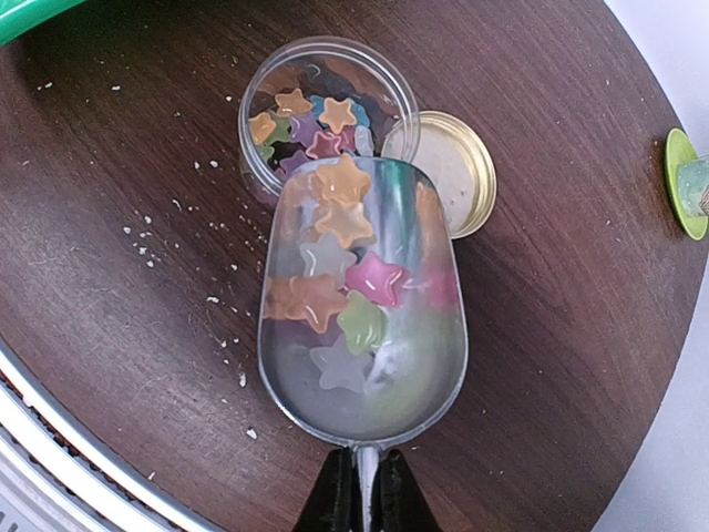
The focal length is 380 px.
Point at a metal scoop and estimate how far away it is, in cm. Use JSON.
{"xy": [362, 368], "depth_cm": 9.1}
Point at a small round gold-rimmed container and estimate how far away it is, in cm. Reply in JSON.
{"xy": [454, 157], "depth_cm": 24.6}
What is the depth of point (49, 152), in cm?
16.1
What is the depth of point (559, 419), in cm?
27.3
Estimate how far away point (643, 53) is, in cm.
38.1
